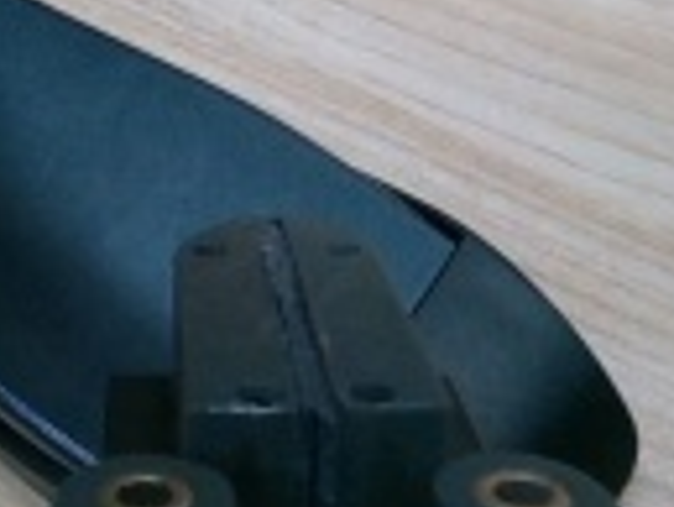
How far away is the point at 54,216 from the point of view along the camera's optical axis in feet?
0.421

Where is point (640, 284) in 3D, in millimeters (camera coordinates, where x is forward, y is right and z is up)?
(137, 34, -4)

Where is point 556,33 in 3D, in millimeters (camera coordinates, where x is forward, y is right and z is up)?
(159, 29, 30)

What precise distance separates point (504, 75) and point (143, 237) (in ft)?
0.187

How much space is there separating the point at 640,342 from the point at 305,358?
70 mm

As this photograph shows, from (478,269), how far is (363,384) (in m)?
0.057

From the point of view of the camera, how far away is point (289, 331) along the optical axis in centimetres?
7.5

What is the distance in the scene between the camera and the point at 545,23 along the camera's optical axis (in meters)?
0.160

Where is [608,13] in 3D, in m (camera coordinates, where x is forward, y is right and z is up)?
(0.160, 0.036, 0.033)

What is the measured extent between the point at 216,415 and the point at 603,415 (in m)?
0.064

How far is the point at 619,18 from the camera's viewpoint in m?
0.160

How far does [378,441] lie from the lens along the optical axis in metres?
0.065

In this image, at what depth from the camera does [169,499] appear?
62 millimetres

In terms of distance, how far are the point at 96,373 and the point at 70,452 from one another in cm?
1.0

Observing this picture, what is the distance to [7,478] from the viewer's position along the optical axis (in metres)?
0.125

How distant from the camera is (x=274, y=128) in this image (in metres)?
0.133

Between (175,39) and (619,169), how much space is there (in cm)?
6.3

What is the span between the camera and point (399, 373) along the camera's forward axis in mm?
68
